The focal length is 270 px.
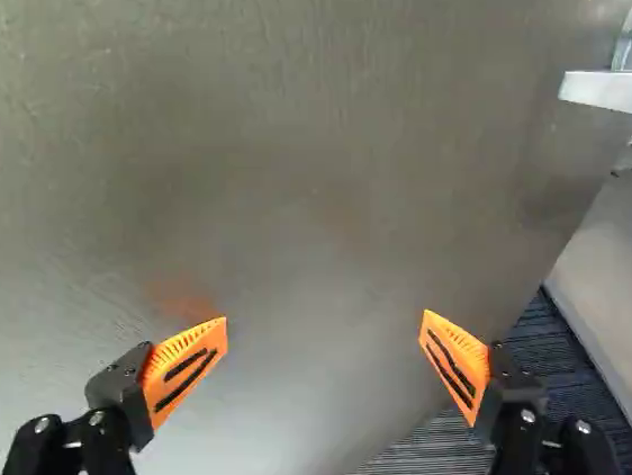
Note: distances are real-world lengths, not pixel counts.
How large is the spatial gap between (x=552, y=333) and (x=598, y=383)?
176mm

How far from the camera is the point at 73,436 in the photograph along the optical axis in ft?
0.300

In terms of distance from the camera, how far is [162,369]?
12.0 centimetres

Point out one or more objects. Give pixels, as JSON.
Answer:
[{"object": "handle", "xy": [615, 91]}]

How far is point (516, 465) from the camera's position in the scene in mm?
81

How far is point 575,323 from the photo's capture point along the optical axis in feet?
2.819

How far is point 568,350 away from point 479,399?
3.580 ft

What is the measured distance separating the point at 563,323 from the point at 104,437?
1.259m

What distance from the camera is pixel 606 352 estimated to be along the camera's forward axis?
0.752 metres

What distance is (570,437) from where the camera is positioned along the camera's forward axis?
0.091 m

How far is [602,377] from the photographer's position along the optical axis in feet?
2.486

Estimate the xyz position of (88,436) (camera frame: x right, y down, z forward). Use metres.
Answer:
(-0.078, 0.068, 0.084)

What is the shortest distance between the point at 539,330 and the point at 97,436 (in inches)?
47.80

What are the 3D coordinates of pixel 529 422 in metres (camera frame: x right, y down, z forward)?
(0.081, 0.070, 0.095)

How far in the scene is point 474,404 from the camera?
0.117 meters
